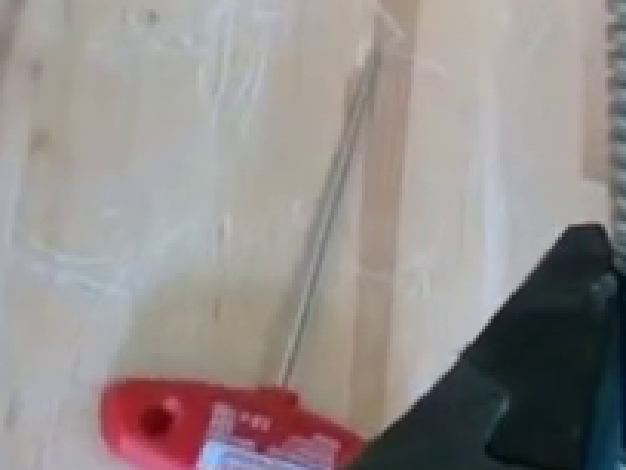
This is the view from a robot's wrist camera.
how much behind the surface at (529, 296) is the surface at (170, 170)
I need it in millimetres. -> 176 mm
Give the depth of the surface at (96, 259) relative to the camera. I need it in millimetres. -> 249 mm
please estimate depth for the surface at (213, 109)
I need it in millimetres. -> 268 mm
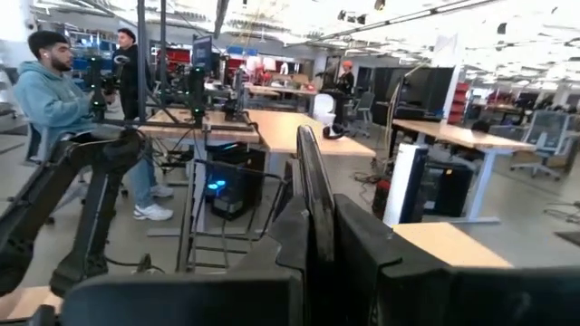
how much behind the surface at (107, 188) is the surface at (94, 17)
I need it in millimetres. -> 3512 mm
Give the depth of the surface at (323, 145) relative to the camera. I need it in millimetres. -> 2133 mm
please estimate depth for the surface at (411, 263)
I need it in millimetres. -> 61 mm
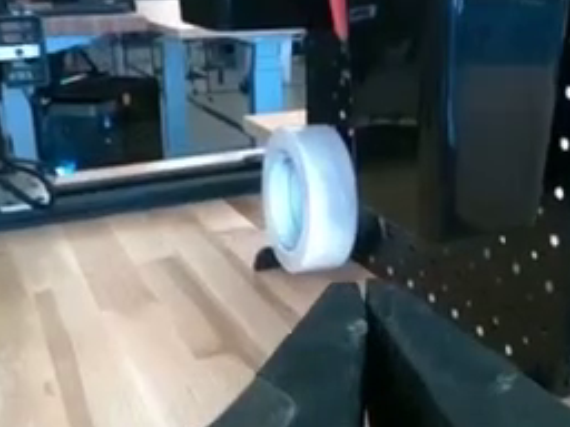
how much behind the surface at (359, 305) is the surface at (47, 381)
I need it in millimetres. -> 363 mm
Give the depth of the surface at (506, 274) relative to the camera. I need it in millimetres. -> 412 mm
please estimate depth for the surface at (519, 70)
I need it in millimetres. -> 310 mm
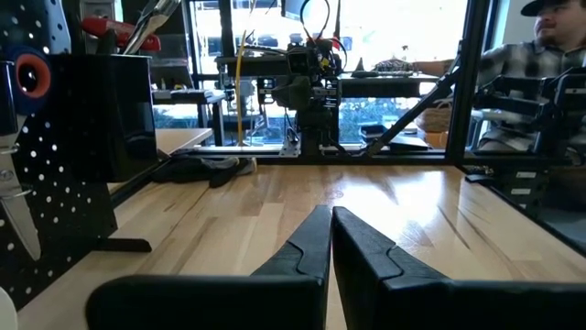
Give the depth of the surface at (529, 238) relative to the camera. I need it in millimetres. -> 430 mm
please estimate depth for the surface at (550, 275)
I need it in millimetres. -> 357 mm
